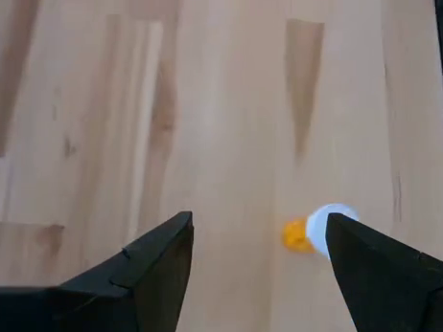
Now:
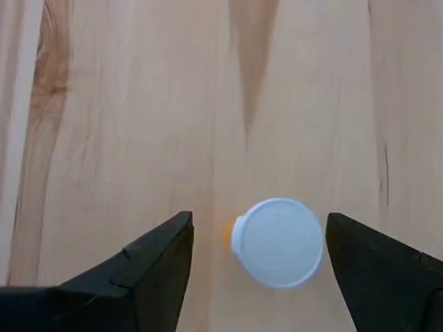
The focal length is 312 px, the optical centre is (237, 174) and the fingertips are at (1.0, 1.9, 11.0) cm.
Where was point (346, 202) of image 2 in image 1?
[368, 212]
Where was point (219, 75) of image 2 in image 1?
[277, 118]
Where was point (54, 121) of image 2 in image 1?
[164, 150]
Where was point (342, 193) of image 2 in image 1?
[366, 206]
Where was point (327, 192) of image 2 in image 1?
[355, 205]
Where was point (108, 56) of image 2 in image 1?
[201, 104]
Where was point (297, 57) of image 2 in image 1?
[334, 107]
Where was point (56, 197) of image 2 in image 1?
[166, 204]
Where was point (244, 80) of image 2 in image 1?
[295, 122]
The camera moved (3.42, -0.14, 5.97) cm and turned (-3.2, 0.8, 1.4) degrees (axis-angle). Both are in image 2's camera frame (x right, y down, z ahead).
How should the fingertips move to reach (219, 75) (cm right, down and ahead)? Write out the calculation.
Same point in image 1: (277, 118)
Lens distortion: small
Corrected for the turn = (277, 118) rotated by (3.2, -0.8, -1.4) degrees = (271, 99)
Shift in x = 271 - 219 = 52 px
Pixels from centre = 271 - 237 = 34 px
Depth = (focal length · move right - pixels from centre · move ahead) / shift = (312 · 3.42 - 34 · 5.97) / 52 = (1067.04 - 202.98) / 52 = 864.06 / 52 = 16.6 cm
Right of the camera = (x - centre x) · depth / focal length = (219 - 237) · 16.6 / 312 = -1.0 cm
Down from the camera = (y - centre y) · depth / focal length = (75 - 174) · 16.6 / 312 = -5.3 cm
From the fingertips = (right, down, depth) - fingertips = (-1.0, -5.3, 16.6) - (1.0, 1.9, 11.0) = (-2.0, -7.2, 5.6) cm
Between the fingers? no
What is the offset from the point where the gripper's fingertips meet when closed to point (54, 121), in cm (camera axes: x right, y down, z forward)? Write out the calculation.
Same point in image 1: (164, 150)
Lens distortion: small
Corrected for the turn = (164, 150) rotated by (3.2, -0.8, -1.4) degrees = (158, 134)
Shift in x = 158 - 54 = 104 px
Pixels from centre = 158 - 237 = -79 px
Depth = (focal length · move right - pixels from centre · move ahead) / shift = (312 · 3.42 - (-79) · 5.97) / 104 = (1067.04 - (-471.63)) / 104 = 1538.67 / 104 = 14.8 cm
Right of the camera = (x - centre x) · depth / focal length = (54 - 237) · 14.8 / 312 = -8.7 cm
Down from the camera = (y - centre y) · depth / focal length = (121 - 174) · 14.8 / 312 = -2.5 cm
From the fingertips = (right, down, depth) - fingertips = (-8.7, -2.5, 14.8) - (1.0, 1.9, 11.0) = (-9.7, -4.4, 3.8) cm
Between the fingers? no
